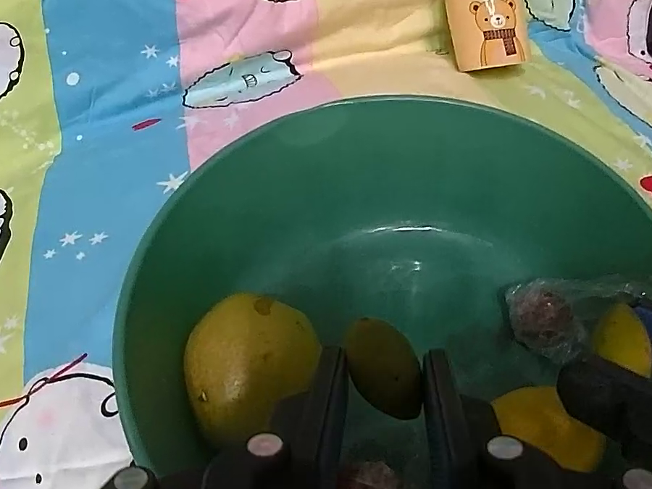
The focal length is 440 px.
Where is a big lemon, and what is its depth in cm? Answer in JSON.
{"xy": [248, 375], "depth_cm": 14.1}
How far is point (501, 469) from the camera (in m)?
0.072
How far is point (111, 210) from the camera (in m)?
0.246
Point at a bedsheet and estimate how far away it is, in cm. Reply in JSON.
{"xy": [99, 17], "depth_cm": 26.6}
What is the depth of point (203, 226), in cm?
16.6
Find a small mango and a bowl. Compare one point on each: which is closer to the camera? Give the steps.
Small mango: at (383, 368), depth: about 11.2 cm
Bowl: at (273, 183), depth: about 19.2 cm
Compare the depths: 11.2 < 19.2
Closer to the camera: small mango
